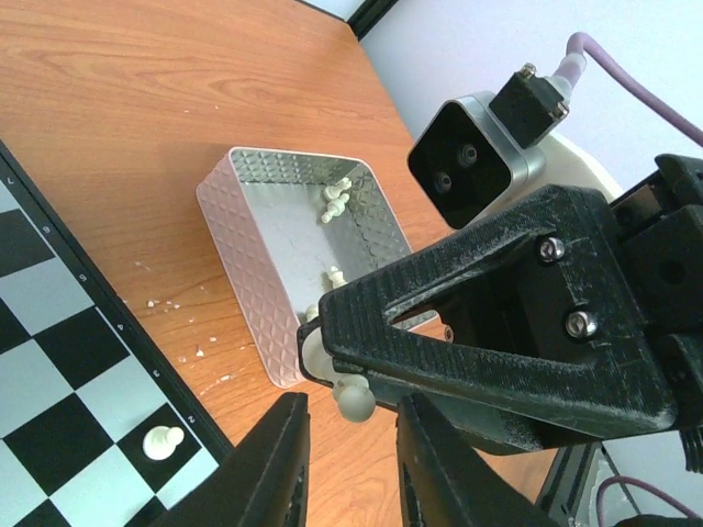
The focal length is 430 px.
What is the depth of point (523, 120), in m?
0.15
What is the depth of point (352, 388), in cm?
9.9
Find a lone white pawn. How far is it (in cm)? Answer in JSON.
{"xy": [164, 441], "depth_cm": 21.0}
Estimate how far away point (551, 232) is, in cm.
11.3
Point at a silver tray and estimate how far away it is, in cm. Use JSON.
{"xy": [247, 275], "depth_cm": 29.9}
